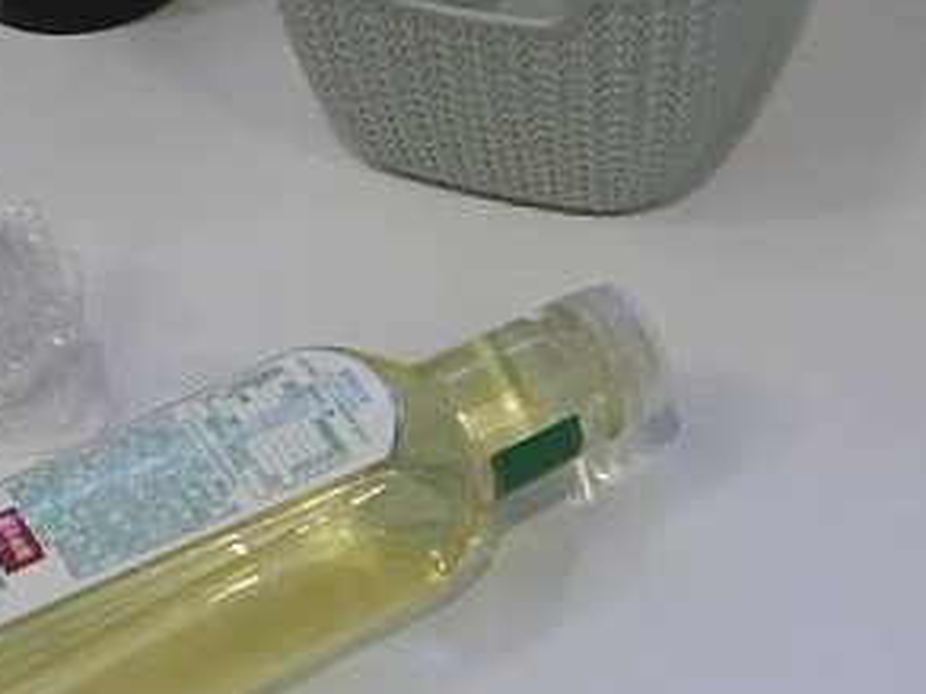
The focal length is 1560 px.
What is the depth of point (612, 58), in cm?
45.2
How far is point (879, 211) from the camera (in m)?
0.52
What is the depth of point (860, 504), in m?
0.44
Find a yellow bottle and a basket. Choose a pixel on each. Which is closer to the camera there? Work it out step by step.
Yellow bottle: at (106, 603), depth ≈ 34.0 cm
Basket: at (558, 36), depth ≈ 44.7 cm
Depths: 34.0 < 44.7
Answer: yellow bottle
